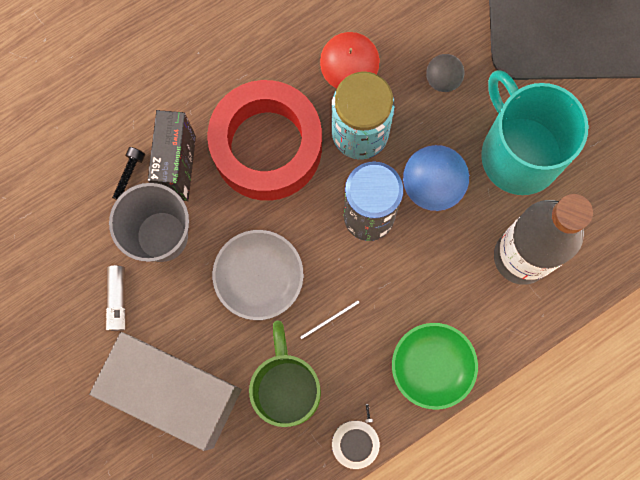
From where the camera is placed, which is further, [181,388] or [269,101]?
[269,101]

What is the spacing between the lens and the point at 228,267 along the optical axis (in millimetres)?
1069

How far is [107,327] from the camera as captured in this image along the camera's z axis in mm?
1052

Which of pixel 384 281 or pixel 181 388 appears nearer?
pixel 181 388

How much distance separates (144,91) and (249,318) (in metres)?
0.272

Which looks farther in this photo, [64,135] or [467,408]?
[467,408]

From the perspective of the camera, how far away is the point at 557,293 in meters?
1.069

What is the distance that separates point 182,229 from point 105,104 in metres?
0.161

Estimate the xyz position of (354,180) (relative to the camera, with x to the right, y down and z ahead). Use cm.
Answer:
(3.2, -5.5, 95.3)

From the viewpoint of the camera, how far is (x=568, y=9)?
1.111 meters

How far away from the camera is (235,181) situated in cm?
104.3

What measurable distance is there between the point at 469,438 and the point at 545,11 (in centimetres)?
80.4

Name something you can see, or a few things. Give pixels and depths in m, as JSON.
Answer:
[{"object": "box", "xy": [165, 392], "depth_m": 0.973}, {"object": "ball", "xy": [436, 178], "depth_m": 1.023}]

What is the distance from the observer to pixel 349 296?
3.510 ft

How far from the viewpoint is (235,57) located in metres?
1.115

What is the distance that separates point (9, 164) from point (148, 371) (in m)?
0.289

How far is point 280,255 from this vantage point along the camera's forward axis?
1.072 meters

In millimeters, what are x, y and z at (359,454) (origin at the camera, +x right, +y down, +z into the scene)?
(36, 197, 951)
